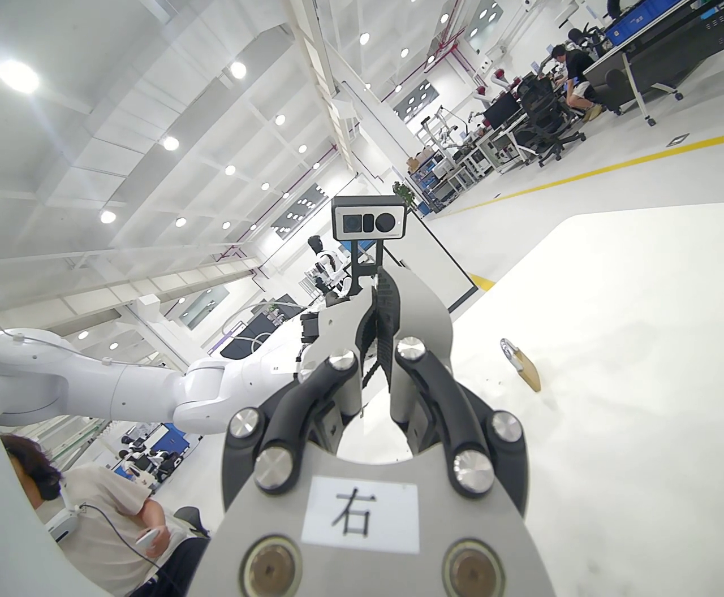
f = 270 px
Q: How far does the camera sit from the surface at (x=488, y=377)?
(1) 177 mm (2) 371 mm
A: 2
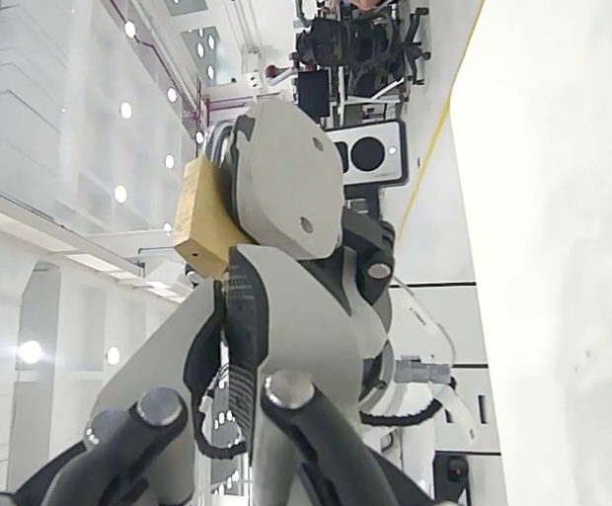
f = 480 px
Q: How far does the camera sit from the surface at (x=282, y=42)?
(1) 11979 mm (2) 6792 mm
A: 2
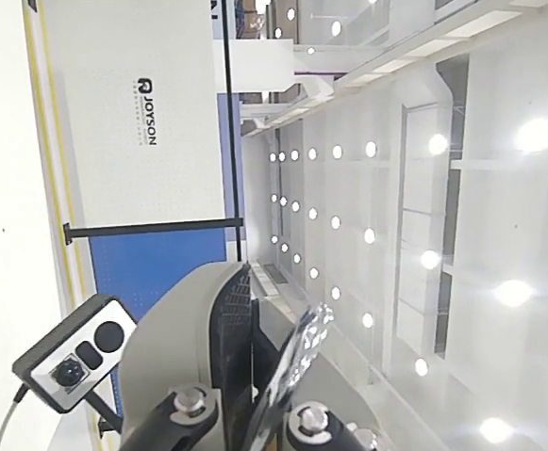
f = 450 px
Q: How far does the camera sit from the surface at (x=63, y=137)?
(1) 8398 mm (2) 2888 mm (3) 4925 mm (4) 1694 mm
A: 2
